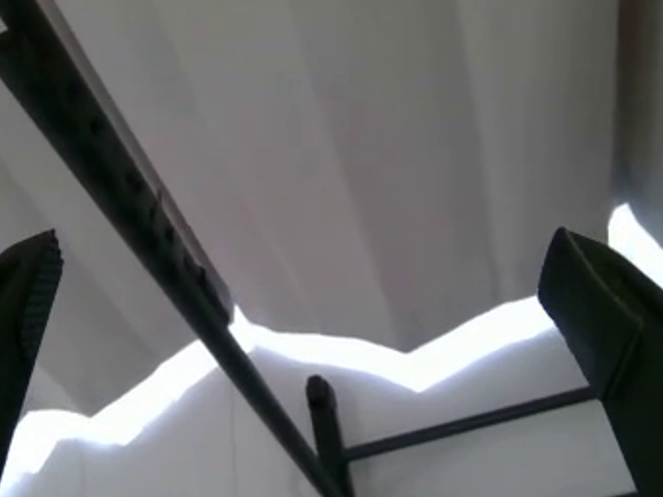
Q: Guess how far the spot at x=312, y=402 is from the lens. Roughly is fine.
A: The depth is 36 inches.
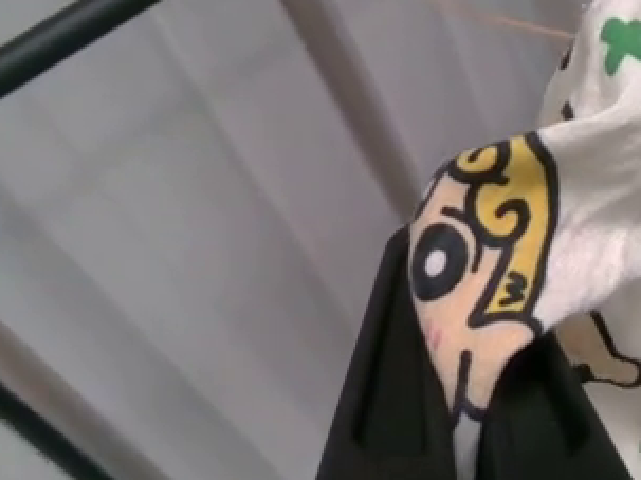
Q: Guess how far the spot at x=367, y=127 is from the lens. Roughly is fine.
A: The depth is 41 inches.
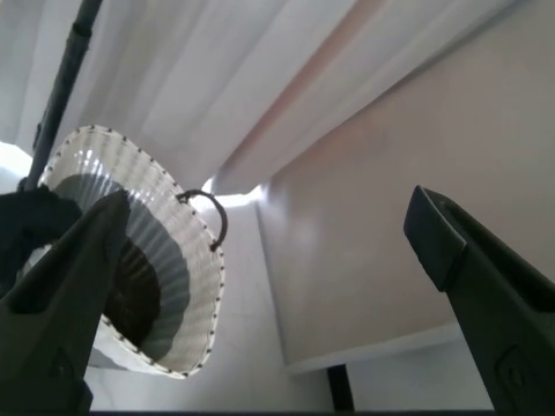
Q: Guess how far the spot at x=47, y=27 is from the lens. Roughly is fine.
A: The depth is 32 inches.
